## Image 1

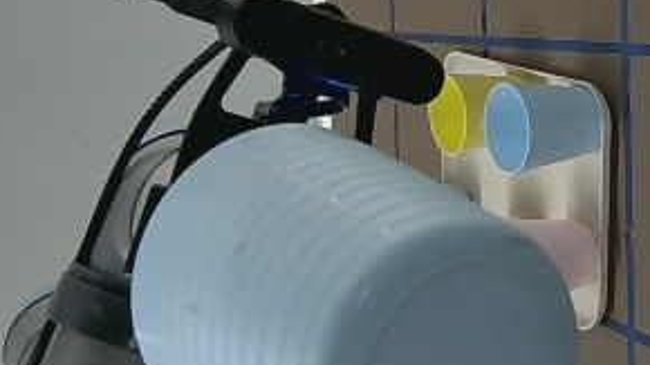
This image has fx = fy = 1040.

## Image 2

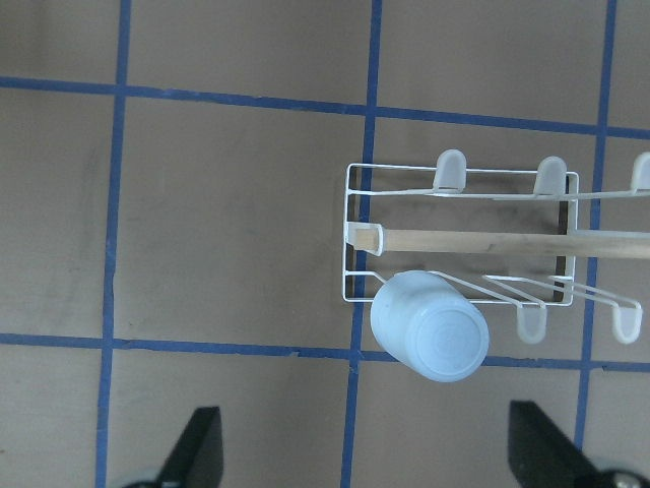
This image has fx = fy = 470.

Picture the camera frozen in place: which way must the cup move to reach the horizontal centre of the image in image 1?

left

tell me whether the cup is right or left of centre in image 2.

right

